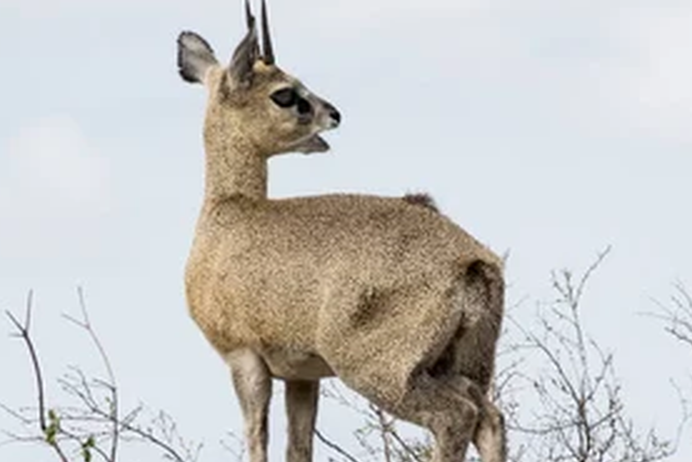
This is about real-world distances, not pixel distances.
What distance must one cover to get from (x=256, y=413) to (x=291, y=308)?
0.49m

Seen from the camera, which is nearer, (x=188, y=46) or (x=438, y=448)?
(x=438, y=448)

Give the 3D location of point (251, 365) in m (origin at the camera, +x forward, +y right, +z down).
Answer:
(19.56, -0.43, 0.61)

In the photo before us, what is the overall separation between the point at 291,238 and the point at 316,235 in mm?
139

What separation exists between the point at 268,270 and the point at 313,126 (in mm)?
1302

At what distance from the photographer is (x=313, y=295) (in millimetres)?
19266

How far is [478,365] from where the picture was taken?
63.8 ft

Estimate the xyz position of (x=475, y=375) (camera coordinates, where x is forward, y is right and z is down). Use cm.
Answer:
(1940, 58, 65)

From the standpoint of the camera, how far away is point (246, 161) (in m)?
20.7

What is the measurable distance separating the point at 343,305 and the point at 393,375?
45 cm

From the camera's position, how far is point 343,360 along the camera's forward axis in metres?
19.0

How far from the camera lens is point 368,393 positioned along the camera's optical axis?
18967mm

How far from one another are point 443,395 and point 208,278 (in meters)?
1.73

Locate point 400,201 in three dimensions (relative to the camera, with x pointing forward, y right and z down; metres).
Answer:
(20.14, 0.25, -0.14)

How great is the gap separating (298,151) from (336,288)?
2.04 m

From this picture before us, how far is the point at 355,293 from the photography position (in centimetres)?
1898

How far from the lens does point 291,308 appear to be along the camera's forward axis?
19361 millimetres

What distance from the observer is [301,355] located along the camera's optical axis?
19.5 meters

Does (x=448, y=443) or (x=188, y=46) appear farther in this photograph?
(x=188, y=46)

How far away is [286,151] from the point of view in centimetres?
2092
